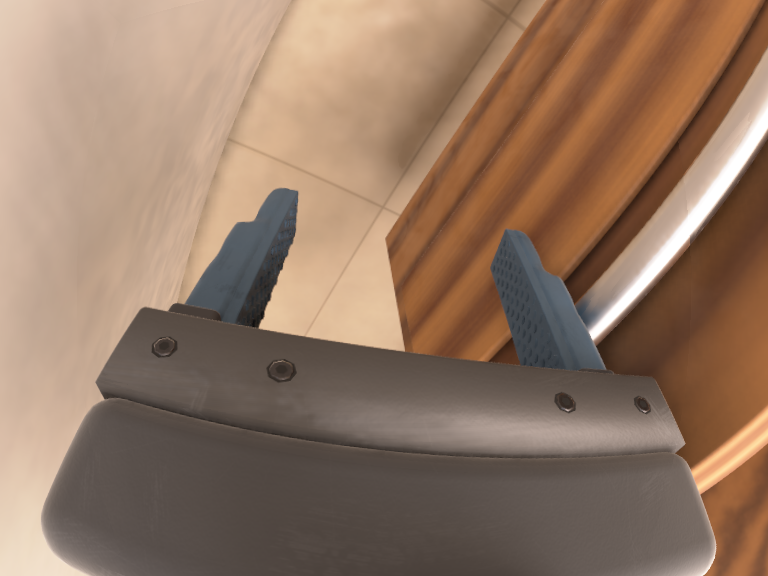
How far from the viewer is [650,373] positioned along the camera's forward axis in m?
0.11

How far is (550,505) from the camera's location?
4.7 centimetres

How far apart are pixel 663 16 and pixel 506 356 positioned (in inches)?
7.84

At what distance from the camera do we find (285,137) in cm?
49.2

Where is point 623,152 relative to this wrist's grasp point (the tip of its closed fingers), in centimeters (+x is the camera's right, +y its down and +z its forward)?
(10.0, -3.7, -0.7)

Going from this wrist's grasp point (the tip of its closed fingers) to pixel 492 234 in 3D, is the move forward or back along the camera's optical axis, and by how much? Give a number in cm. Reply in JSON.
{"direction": "forward", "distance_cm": 6.8}

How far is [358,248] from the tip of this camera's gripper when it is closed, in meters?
0.47

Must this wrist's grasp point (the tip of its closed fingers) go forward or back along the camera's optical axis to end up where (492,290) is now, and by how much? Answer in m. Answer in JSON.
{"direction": "forward", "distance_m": 0.050}

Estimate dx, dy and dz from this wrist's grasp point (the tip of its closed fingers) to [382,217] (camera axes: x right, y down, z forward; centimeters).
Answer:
(-0.9, -8.4, 43.2)

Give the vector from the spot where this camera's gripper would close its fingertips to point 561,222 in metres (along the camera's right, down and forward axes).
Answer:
(0.077, -0.008, 0.019)

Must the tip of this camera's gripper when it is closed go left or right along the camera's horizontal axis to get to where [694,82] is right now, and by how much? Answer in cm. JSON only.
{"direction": "right", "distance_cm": 12.4}

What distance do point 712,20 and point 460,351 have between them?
8.52 inches

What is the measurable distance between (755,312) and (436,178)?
0.921 ft

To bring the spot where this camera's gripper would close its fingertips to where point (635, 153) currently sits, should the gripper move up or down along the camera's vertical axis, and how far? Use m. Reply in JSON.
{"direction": "up", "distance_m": 0.035}

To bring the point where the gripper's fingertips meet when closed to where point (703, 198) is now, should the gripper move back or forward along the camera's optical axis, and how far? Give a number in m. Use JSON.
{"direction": "back", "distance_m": 0.064}

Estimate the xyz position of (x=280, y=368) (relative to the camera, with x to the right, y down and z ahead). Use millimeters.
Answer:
(-16, 13, 60)

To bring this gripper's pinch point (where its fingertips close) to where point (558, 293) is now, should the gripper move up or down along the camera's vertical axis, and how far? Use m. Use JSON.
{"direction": "down", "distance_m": 0.024}

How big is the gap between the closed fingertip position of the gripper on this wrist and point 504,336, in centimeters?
7.6

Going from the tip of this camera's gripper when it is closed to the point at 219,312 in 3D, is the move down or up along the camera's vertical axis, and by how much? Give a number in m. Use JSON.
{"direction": "down", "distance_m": 0.028}

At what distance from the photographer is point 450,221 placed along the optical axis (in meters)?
0.27
